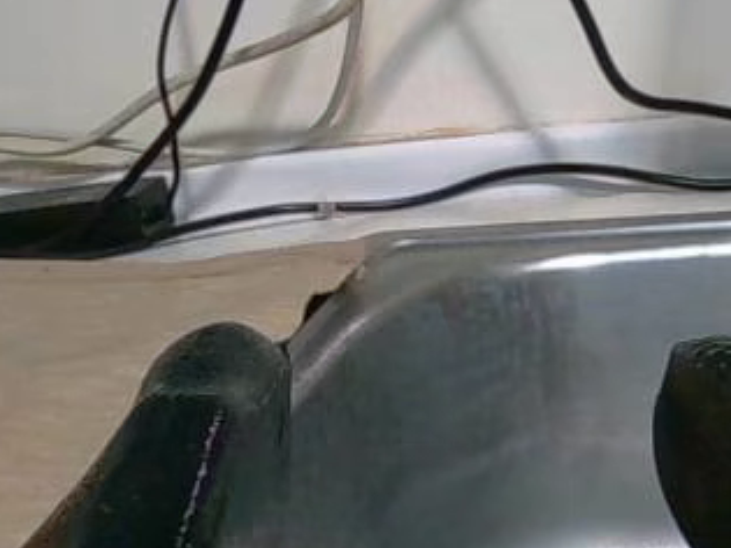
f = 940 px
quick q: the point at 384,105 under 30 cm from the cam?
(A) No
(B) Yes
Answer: A
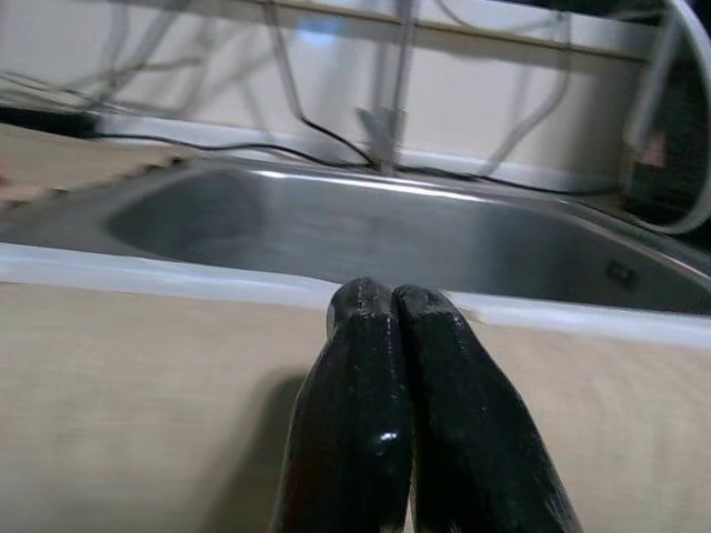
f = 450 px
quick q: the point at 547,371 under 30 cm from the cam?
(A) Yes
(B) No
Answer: A
